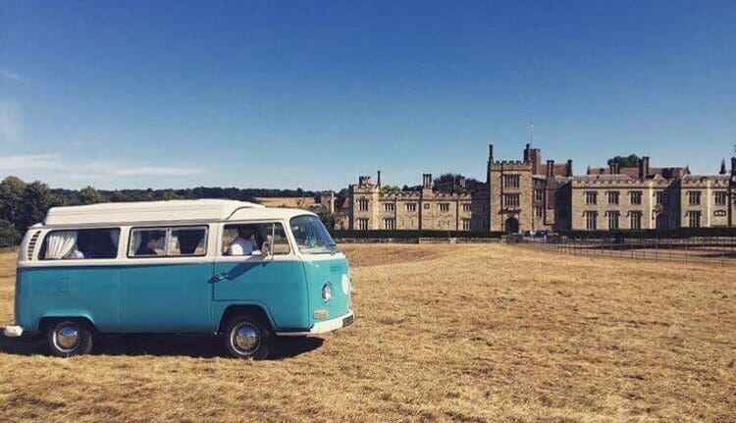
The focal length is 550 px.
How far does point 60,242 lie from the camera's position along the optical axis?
9.25 meters

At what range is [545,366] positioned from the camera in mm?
8195

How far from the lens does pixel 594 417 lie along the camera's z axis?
5.95 m

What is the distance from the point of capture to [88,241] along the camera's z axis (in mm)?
9234

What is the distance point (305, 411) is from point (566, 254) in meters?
34.3

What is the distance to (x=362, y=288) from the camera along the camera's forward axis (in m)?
19.4

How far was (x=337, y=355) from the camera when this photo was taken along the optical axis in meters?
8.91

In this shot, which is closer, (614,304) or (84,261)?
(84,261)

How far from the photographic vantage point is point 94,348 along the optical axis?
374 inches

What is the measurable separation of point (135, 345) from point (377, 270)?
63.0 feet

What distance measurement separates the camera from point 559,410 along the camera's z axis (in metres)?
6.18

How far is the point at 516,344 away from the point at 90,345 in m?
7.27

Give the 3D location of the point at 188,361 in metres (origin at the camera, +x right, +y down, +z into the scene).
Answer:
(-2.79, 2.34, 8.51)

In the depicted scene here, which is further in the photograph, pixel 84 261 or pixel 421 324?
pixel 421 324

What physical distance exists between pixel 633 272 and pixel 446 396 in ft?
63.9

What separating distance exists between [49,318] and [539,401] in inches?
308

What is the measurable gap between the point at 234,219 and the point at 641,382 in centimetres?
644

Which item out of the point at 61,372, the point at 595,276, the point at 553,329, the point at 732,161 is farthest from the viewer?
the point at 732,161

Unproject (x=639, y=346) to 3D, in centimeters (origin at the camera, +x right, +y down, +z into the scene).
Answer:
(473, 236, 953)

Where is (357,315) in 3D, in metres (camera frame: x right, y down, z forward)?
(-0.25, 2.49, 13.08)

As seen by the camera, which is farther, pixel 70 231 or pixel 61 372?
pixel 70 231

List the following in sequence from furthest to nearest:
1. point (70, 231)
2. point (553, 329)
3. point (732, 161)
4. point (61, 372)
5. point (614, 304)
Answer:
1. point (732, 161)
2. point (614, 304)
3. point (553, 329)
4. point (70, 231)
5. point (61, 372)

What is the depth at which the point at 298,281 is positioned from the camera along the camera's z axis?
8438 millimetres
